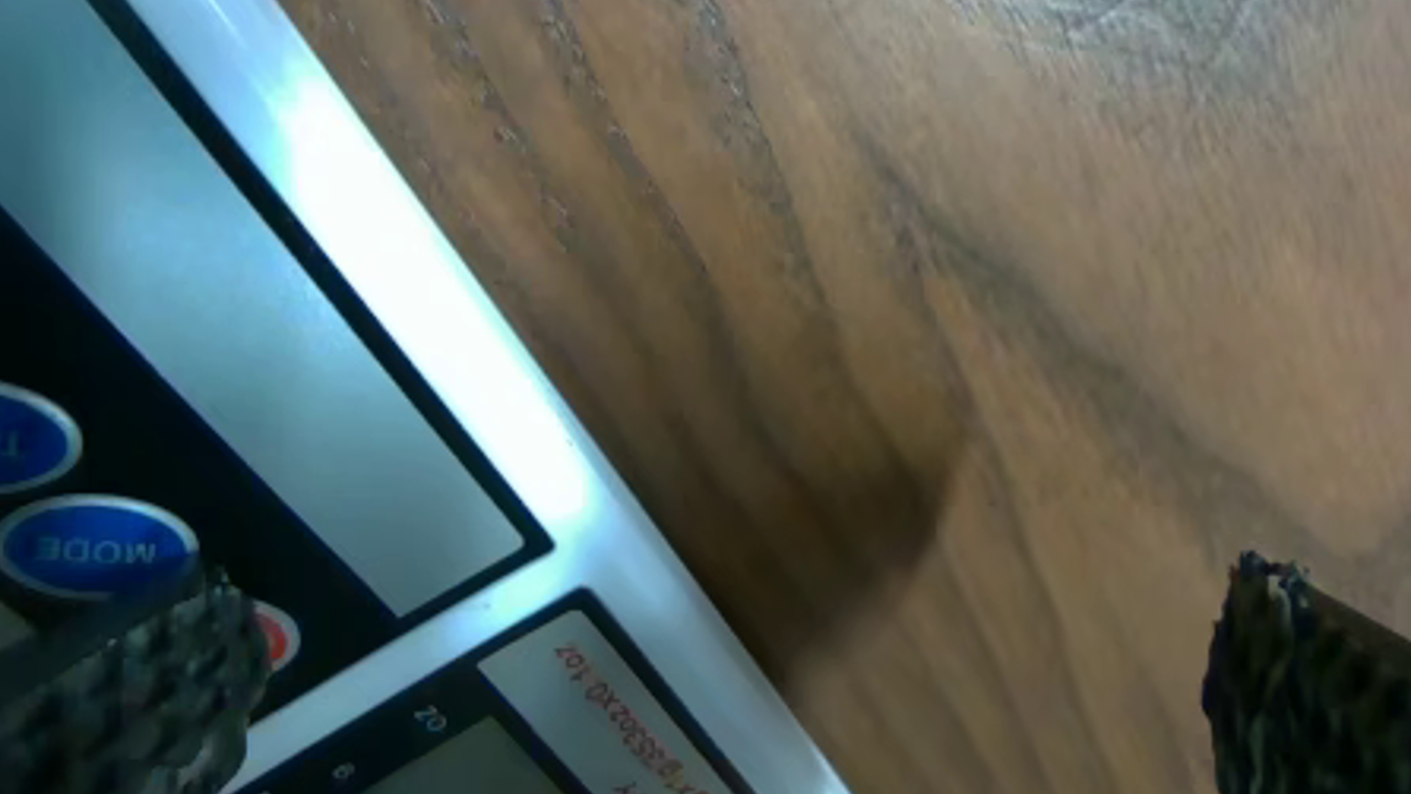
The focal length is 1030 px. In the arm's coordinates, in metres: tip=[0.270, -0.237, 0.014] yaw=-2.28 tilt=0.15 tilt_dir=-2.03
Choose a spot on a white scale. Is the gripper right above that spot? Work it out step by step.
White scale: pixel (118, 343)
Where the gripper would land: (700, 460)
Offset right in the picture ≈ -0.050 m
Offset up in the picture ≈ 0.029 m
Picture right, in the arm's axes = (cos(yaw), sin(yaw)) = (cos(-2.28), sin(-2.28)) = (-0.651, -0.759)
Picture up, in the arm's axes = (-sin(yaw), cos(yaw)) = (0.759, -0.651)
Move = offset right × picture right + offset up × picture up = -0.050 × (-0.651, -0.759) + 0.029 × (0.759, -0.651) = (0.055, 0.019) m
Target = tip + move = (0.270, -0.237) + (0.055, 0.019) = (0.325, -0.218) m
Length of the move = √(0.055² + 0.019²) = 0.058 m
Lined up (within 0.02 m)? 0.058 ≥ 0.02, so no
